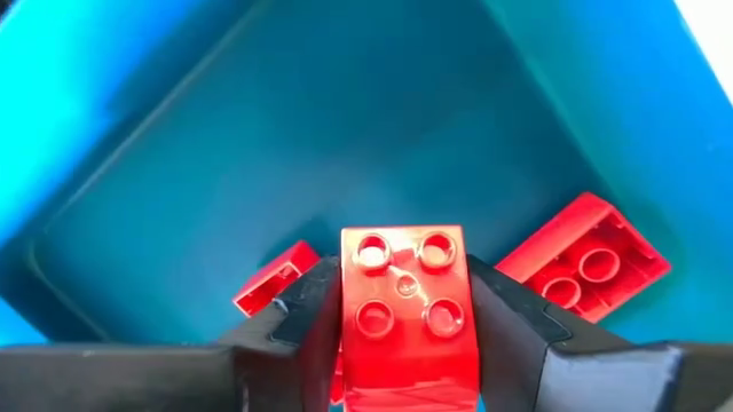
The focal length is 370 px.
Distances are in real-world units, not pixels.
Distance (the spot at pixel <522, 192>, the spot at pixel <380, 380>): 9.6 centimeters
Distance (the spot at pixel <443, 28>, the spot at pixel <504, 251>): 9.0 centimeters
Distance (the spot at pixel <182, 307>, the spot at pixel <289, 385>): 15.5 centimeters
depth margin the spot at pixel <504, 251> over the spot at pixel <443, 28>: 2.3 centimeters
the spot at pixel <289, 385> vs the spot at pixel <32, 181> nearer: the spot at pixel <289, 385>
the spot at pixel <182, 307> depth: 18.3 centimeters
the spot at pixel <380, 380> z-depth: 8.4 centimeters
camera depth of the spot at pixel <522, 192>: 14.5 centimeters
